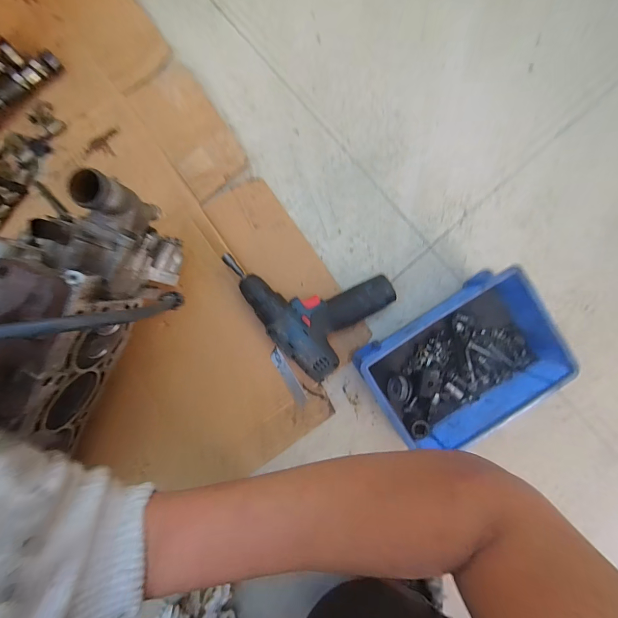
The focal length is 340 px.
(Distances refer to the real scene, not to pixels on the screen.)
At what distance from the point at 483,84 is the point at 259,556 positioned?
2.222 ft

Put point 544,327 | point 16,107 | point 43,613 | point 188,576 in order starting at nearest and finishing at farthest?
point 43,613 < point 188,576 < point 544,327 < point 16,107

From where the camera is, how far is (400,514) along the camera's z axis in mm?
220

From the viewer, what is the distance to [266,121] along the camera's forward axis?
0.529 m

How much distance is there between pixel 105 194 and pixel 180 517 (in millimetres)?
274

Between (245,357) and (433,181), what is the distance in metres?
0.398

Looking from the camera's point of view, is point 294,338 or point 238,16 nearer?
point 294,338

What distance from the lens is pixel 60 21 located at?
0.539m

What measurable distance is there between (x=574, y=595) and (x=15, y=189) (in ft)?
2.484

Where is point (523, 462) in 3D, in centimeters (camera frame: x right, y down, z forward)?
(32.5, 23.2, 51.9)

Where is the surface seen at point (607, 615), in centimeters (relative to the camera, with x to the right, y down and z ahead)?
(14.1, 14.5, 16.2)

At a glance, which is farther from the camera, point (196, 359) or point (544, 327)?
point (196, 359)

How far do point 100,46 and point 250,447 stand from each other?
655mm

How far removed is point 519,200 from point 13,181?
781 millimetres

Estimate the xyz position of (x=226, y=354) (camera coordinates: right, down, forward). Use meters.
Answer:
(-0.127, 0.070, 0.527)

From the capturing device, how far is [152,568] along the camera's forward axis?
0.206 m

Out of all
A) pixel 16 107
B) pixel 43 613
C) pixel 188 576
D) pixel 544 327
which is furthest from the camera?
pixel 16 107

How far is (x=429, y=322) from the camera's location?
43.9 cm

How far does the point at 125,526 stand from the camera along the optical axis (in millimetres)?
207

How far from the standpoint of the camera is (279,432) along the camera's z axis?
0.512 meters

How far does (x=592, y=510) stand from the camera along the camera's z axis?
0.528 m

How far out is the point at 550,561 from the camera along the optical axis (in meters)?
0.185
